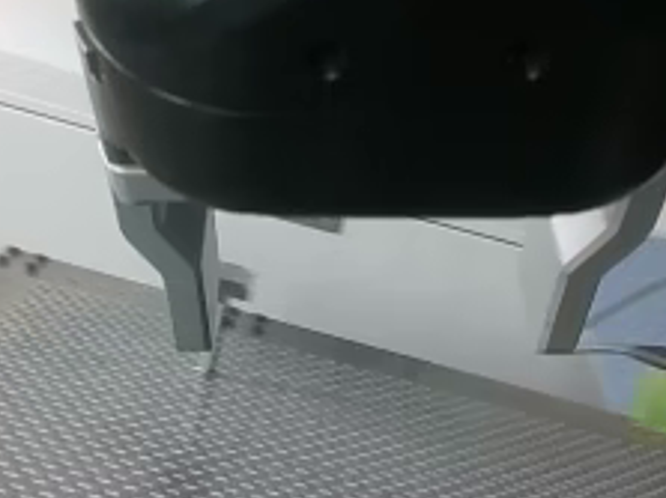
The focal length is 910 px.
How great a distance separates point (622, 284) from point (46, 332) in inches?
29.74

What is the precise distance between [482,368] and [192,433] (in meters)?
0.798

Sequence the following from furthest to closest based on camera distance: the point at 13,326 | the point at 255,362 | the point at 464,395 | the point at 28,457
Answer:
the point at 464,395
the point at 255,362
the point at 13,326
the point at 28,457

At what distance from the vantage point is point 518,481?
0.797 metres

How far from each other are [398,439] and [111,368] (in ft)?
0.862

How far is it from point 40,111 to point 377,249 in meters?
0.564

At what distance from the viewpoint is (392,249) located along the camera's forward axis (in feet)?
4.578

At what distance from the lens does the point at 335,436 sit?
0.787m

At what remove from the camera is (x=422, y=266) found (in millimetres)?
1400

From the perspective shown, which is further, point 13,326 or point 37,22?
point 37,22

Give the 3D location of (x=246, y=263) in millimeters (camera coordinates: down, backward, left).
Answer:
(24, -1433, 137)

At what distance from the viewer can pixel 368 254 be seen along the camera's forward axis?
4.604 ft

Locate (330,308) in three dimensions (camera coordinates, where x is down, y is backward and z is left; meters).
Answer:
(0.096, -1.445, 0.005)

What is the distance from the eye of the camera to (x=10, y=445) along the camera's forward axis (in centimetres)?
65.1

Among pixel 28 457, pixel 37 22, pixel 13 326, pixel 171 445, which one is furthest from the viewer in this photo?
pixel 37 22

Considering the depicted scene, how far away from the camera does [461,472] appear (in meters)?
0.785

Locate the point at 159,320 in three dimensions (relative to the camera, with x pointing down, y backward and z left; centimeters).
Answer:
(7.2, -89.8, 17.3)

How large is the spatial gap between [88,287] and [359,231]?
1.812 feet

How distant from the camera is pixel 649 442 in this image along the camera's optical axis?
0.939 metres

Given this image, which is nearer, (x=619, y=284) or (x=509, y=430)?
(x=509, y=430)

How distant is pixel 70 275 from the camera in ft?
3.082

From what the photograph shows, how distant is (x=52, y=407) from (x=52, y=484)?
10.0cm

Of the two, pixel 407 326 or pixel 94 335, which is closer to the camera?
pixel 94 335
